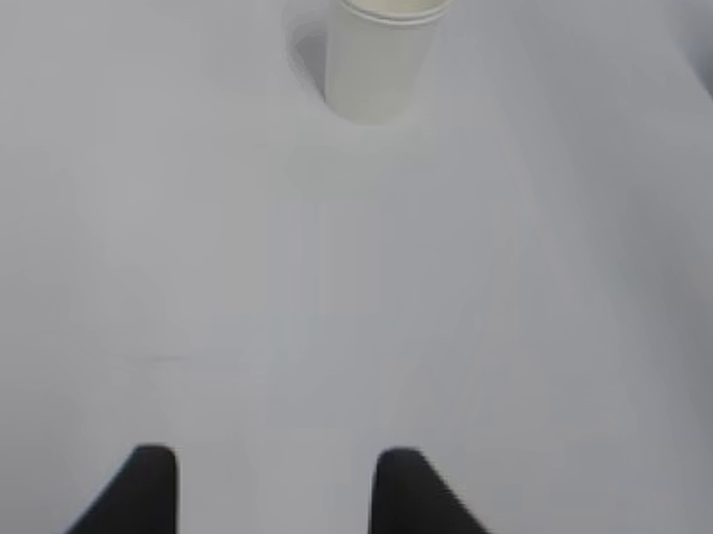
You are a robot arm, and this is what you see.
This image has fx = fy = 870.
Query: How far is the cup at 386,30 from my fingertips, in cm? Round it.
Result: about 38 centimeters
